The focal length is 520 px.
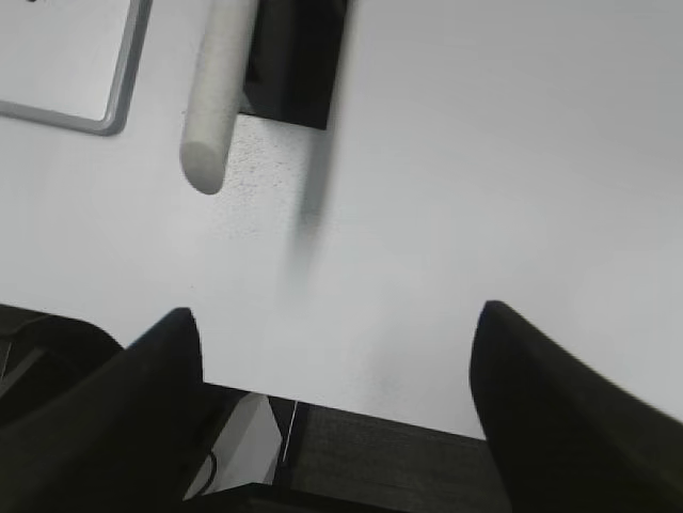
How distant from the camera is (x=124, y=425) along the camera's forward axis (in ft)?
0.267

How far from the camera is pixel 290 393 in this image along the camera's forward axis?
0.354 metres

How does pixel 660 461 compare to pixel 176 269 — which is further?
pixel 176 269

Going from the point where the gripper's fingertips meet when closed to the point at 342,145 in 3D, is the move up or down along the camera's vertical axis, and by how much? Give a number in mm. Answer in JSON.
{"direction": "up", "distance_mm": 88}

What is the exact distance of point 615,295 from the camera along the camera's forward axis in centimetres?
36.0

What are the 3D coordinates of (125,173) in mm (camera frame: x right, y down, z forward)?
(-148, -43, 356)

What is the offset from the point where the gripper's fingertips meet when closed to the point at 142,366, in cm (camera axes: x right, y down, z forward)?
(-3.3, -0.3, -3.1)

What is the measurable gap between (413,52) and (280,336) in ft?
0.704

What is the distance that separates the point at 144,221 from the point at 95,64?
110mm

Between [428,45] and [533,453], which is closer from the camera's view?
[533,453]

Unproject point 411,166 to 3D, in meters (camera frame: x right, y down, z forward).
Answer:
(0.047, -0.049, 0.360)

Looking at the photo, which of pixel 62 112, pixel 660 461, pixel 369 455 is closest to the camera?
pixel 660 461

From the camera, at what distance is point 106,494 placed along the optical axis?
75 millimetres

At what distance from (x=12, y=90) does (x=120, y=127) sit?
7.5 centimetres

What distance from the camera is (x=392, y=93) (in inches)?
14.23

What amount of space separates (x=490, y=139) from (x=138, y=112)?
0.241 m

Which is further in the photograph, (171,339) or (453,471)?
(453,471)

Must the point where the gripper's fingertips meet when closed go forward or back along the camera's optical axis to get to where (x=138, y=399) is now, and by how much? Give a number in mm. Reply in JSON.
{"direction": "back", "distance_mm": 34}

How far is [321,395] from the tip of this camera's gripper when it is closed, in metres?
0.248

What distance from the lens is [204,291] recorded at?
35.5 cm

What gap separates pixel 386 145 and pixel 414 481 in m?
0.867

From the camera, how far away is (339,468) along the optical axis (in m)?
1.026

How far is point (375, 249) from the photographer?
358 mm

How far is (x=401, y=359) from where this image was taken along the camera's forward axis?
35.6 centimetres

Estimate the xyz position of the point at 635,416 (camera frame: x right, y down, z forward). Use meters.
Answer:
(0.042, 0.026, 0.075)

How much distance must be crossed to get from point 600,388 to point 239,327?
0.968 ft

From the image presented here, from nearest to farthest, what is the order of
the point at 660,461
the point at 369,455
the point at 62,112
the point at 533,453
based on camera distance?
1. the point at 660,461
2. the point at 533,453
3. the point at 62,112
4. the point at 369,455
